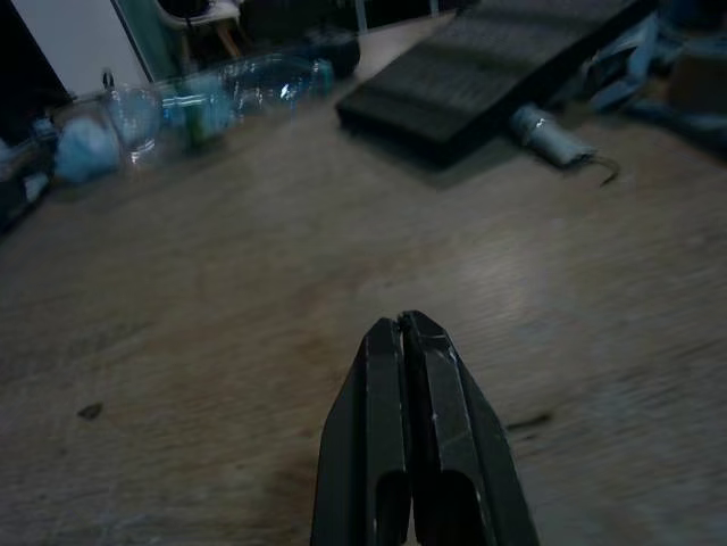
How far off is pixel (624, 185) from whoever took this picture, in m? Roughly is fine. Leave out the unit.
0.27
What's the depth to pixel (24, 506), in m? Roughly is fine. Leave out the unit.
0.18
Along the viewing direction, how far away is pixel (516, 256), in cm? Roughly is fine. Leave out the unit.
24
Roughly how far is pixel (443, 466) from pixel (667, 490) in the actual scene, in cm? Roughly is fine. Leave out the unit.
13
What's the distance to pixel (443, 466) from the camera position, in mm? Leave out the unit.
65
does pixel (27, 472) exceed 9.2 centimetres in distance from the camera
yes
